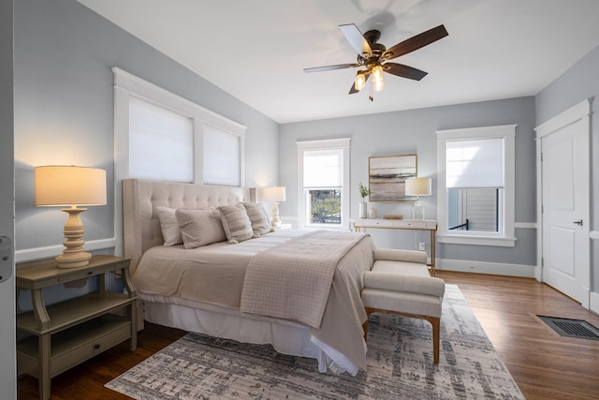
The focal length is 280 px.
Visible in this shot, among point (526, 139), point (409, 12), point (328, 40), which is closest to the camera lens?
point (409, 12)

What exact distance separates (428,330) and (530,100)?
13.1 feet

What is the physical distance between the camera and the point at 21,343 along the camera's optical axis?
1.83m

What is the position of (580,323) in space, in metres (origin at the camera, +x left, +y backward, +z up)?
(-2.74, -2.71, -1.20)

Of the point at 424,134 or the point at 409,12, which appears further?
the point at 424,134

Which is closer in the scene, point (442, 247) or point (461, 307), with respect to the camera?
point (461, 307)

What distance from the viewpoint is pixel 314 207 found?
5.62 m

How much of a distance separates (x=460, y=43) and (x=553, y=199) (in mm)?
2598

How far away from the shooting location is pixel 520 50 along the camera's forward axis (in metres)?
2.96

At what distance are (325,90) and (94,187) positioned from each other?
3104 mm

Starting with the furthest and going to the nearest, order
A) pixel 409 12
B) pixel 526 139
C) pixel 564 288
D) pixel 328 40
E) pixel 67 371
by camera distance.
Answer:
pixel 526 139 → pixel 564 288 → pixel 328 40 → pixel 409 12 → pixel 67 371

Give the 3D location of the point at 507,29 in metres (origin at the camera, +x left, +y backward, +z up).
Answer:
(-1.93, -2.59, 1.58)

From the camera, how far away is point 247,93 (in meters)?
4.13

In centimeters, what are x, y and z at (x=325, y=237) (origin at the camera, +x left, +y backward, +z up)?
(-29, -309, -41)

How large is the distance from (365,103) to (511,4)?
2422 millimetres

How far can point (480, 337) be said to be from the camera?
2.40 meters

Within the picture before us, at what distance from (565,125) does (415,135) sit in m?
1.92

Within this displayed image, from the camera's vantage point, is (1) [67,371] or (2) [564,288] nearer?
(1) [67,371]

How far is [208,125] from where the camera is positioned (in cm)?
380

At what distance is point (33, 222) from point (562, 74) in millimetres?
5689

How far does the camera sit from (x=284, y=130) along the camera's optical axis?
575 cm

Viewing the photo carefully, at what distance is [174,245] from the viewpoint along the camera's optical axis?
268cm

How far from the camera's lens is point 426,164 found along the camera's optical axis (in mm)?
4805
